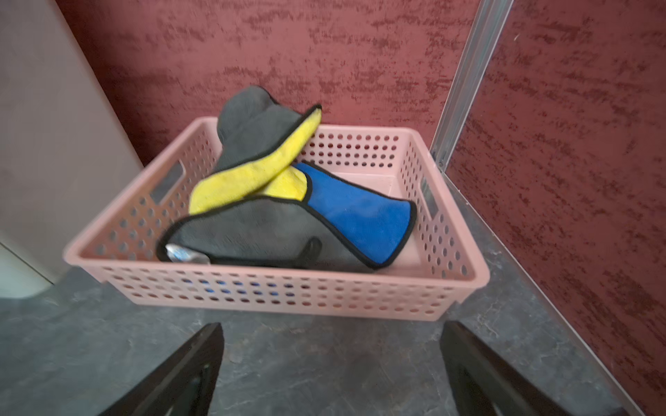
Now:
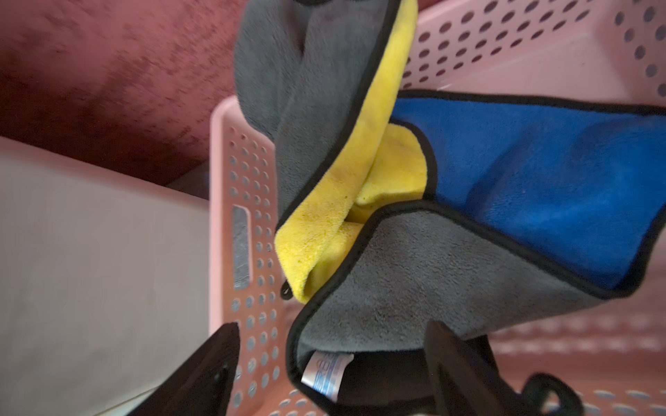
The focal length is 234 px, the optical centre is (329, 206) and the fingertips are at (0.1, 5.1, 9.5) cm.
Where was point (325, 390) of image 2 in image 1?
[180, 256]
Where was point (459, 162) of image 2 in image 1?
[326, 200]
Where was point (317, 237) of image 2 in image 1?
[225, 190]
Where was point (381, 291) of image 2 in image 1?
[250, 227]
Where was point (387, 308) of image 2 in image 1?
[250, 236]
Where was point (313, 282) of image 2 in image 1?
[210, 207]
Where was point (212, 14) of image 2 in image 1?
[227, 83]
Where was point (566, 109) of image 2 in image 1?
[379, 197]
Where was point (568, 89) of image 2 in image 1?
[382, 190]
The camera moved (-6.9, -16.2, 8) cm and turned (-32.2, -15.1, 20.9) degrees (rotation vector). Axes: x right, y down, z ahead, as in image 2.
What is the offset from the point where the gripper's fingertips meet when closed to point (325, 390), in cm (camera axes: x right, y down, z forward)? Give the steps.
Same point in image 1: (180, 256)
Lens distortion: small
Without the rotation = (180, 256) rotated by (32.2, 15.1, -20.9) degrees = (258, 159)
Shift in y = 159 - 390 = -231 px
Pixels from centre = 159 - 206 = -47 px
Depth = (focal length * move down - pixels from centre * move ahead) / shift = (234 * (-16.2) - (-47) * 8) / (-231) = (-3790.8 - (-376)) / (-231) = -3414.8 / (-231) = 14.8 cm
Right of the camera: about -0.2 cm
Down from the camera: about 10.9 cm
From the fingertips = (right, down, depth) - fingertips = (-0.2, 10.9, 14.8) - (0.1, 5.1, 9.5) = (-0.3, 5.8, 5.3) cm
If I closed now, would that point be between the fingertips? no
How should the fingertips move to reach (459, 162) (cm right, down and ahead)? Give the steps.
Same point in image 1: (326, 200)
Lens distortion: small
Without the rotation = (326, 200) rotated by (32.2, 15.1, -20.9) degrees = (364, 39)
Shift in y = 39 - 162 = -123 px
Pixels from centre = 39 - 206 = -167 px
Depth = (focal length * move down - pixels from centre * move ahead) / shift = (234 * (-16.2) - (-167) * 8) / (-123) = (-3790.8 - (-1336)) / (-123) = -2454.8 / (-123) = 20.0 cm
Right of the camera: about 11.2 cm
Down from the camera: about -3.5 cm
From the fingertips = (right, down, depth) - fingertips = (11.2, -3.5, 20.0) - (0.1, 5.1, 9.5) = (11.1, -8.6, 10.5) cm
If I closed now, would that point be between the fingertips? no
